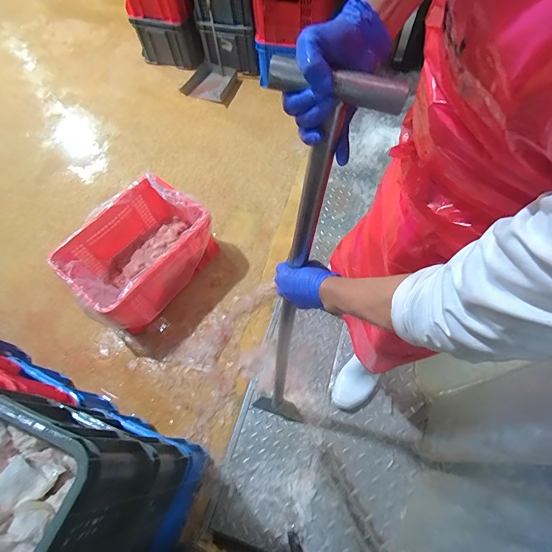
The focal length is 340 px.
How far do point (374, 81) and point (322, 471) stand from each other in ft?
3.57

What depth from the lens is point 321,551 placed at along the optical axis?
0.97 metres

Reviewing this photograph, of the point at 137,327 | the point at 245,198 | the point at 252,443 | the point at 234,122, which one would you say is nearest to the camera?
the point at 252,443

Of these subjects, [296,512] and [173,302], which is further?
[173,302]

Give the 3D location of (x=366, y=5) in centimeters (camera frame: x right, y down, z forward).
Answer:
(9.6, -28.6, 35.6)

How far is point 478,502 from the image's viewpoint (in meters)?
0.69

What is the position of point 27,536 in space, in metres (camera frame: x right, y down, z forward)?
(-0.355, 0.372, 0.480)

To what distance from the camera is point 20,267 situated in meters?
1.51

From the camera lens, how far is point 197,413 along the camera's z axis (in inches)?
46.18

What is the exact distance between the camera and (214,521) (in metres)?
1.02

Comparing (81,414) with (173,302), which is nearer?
(81,414)

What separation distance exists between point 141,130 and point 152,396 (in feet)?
4.61

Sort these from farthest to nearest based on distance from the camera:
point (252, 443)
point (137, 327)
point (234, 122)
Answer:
point (234, 122) → point (137, 327) → point (252, 443)

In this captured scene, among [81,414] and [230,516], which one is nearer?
[81,414]

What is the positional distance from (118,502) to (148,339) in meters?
0.78

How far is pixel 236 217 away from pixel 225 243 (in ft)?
0.50

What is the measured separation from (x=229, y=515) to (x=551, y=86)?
4.018ft

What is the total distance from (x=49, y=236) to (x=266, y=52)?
1425 millimetres

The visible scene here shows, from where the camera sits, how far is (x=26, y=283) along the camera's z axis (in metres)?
1.49

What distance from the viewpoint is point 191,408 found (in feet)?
3.88

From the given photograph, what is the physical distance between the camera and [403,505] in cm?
100.3

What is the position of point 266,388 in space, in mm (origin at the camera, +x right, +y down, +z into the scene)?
(-32, 400, 1194)

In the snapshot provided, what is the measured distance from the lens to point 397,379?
1167 mm
